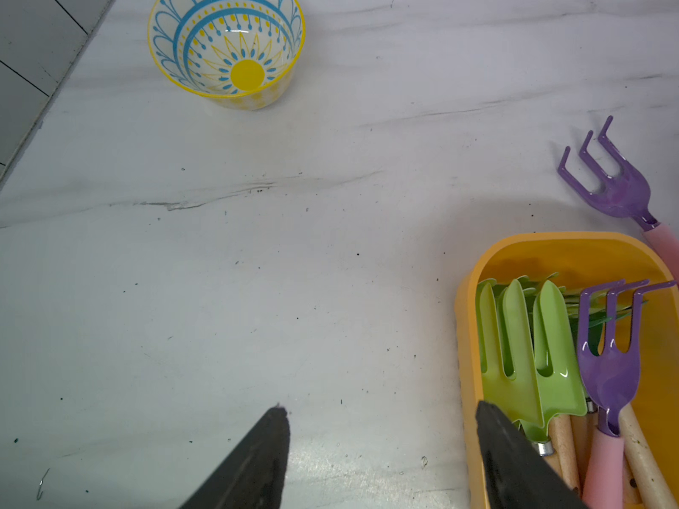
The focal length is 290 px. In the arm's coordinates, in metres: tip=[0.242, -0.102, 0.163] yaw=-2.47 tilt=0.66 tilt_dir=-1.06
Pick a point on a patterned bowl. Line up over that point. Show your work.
Patterned bowl: at (227, 48)
Going straight down, the gripper lands at: (348, 351)
Error right in the picture ~ -0.122 m
Error up in the picture ~ 0.272 m
Picture right, in the arm's axes = (cos(yaw), sin(yaw)) = (cos(-2.47), sin(-2.47)) = (-0.783, -0.622)
Picture up, in the arm's axes = (-sin(yaw), cos(yaw)) = (0.622, -0.783)
Move = error right * picture right + error up * picture up = -0.122 * (-0.783, -0.622) + 0.272 * (0.622, -0.783) = (0.265, -0.137) m
New position = tip + move = (0.242, -0.102) + (0.265, -0.137) = (0.507, -0.239) m
Length of the move = sqrt(0.265**2 + (-0.137)**2) = 0.298 m
Lined up already (within 0.02 m)? 0.298 >= 0.02, so no
